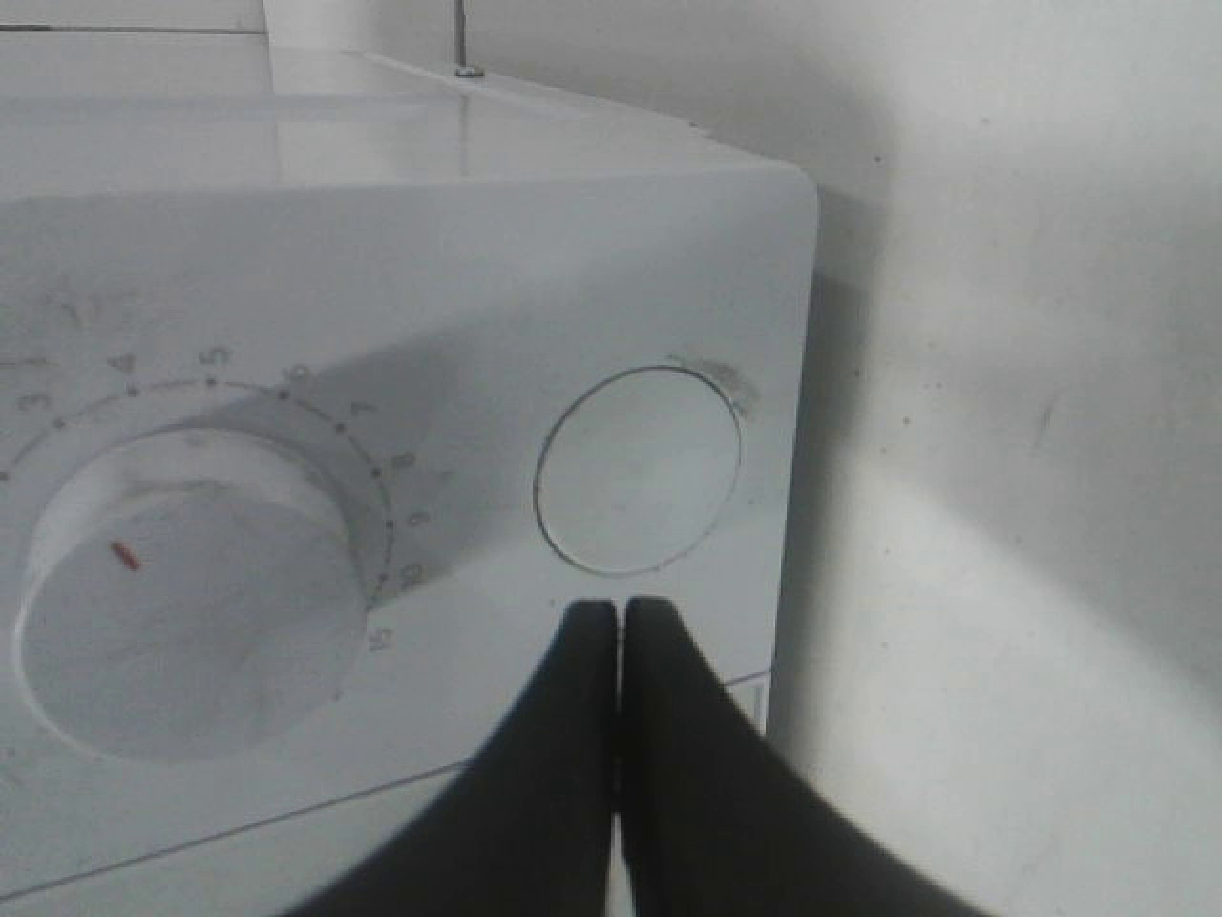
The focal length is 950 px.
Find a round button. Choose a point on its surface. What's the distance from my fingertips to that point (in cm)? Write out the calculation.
Where the fingertips would meet: at (613, 668), depth ≈ 12.0 cm
Round button: at (634, 472), depth ≈ 14.8 cm
Ahead = object depth − fingertip depth = 14.8 − 12.0 = 2.8 cm
Right of the fingertips ≈ 0.3 cm
Down from the fingertips ≈ -2.3 cm
Distance = √(ahead² + right² + down²) = √(2.8² + 0.3² + (-2.3)²) = 3.6 cm
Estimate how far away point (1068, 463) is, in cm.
13.1
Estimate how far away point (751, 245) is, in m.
0.14
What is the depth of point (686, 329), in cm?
14.3
